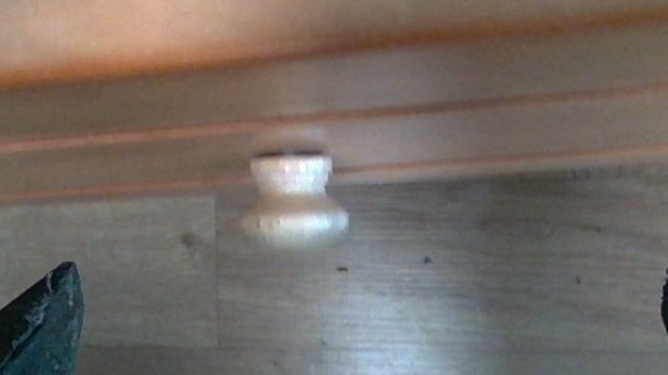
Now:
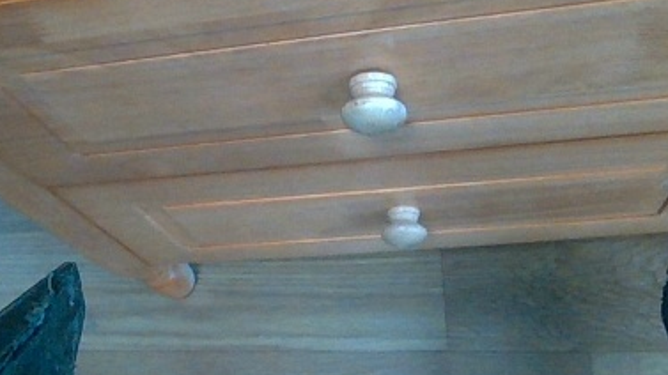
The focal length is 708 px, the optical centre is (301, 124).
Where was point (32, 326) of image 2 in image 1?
on the gripper
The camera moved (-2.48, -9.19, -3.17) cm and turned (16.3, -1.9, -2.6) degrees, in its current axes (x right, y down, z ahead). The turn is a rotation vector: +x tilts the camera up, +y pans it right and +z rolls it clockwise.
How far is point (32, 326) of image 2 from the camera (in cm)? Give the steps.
In image 1: it moves with the camera, so can't triangulate
Estimated depth ≈ 8.6 cm
